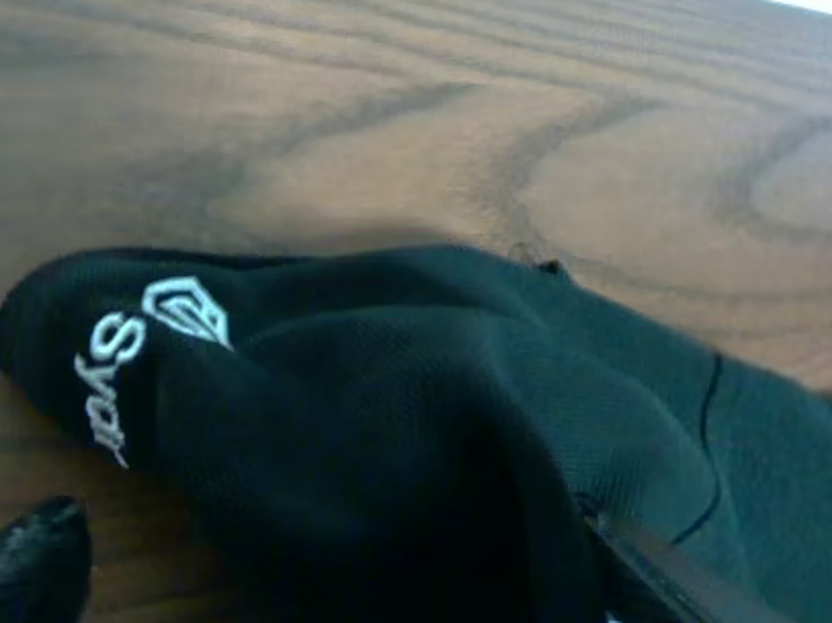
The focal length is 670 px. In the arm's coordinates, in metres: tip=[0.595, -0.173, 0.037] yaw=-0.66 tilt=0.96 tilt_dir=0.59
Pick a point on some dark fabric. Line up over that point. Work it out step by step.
Dark fabric: pixel (427, 404)
Going straight down, the gripper lands at: (299, 532)
Gap right in the picture ≈ 0.018 m
Gap up in the picture ≈ 0.019 m
Picture right, in the arm's axes = (cos(yaw), sin(yaw)) = (cos(-0.66), sin(-0.66)) = (0.790, -0.613)
Picture up, in the arm's axes = (-sin(yaw), cos(yaw)) = (0.613, 0.790)
Move = gap right × picture right + gap up × picture up = 0.018 × (0.790, -0.613) + 0.019 × (0.613, 0.790) = (0.026, 0.004) m
Goal = tip + move = (0.595, -0.173) + (0.026, 0.004) = (0.621, -0.169) m
Distance to move = √(0.026² + 0.004²) = 0.026 m
Lined up already (within 0.02 m)? 0.026 ≥ 0.02, so no
